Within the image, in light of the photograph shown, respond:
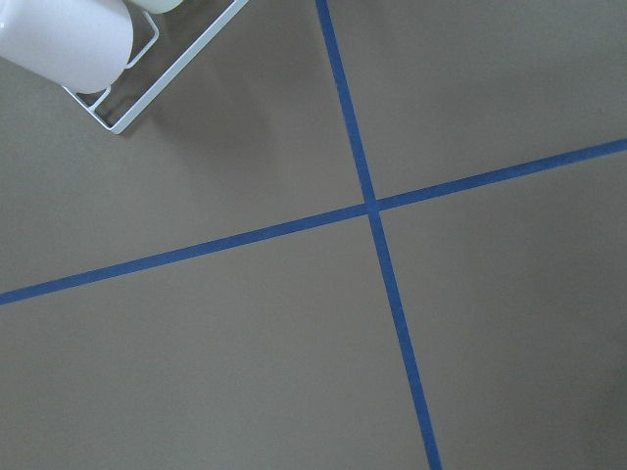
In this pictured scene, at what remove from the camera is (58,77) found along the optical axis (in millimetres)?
312

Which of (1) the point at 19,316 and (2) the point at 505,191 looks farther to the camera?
(1) the point at 19,316

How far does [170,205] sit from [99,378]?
0.166 m

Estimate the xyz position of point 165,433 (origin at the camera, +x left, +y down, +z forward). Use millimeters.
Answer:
(130, 170, 396)

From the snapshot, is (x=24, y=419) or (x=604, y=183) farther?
(x=24, y=419)

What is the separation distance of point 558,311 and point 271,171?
0.882ft

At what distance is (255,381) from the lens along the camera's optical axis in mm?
393

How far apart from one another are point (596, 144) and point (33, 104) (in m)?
0.499

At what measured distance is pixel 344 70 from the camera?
1.309 feet

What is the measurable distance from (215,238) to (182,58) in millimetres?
162

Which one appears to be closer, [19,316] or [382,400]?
[382,400]

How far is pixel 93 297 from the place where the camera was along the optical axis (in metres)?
0.406

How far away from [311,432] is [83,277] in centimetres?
24.2

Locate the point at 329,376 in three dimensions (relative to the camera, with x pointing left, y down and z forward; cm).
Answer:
(-1.3, 11.8, 38.8)

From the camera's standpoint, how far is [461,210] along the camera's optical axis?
386 millimetres

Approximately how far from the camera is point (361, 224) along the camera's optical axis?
1.286 ft

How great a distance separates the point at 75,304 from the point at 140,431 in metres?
0.126

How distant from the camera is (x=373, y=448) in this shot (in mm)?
383

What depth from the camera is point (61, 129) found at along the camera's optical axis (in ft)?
1.363

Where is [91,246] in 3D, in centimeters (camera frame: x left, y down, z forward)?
(19.9, 0.8, 40.8)

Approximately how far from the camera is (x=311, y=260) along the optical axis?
1.291 ft
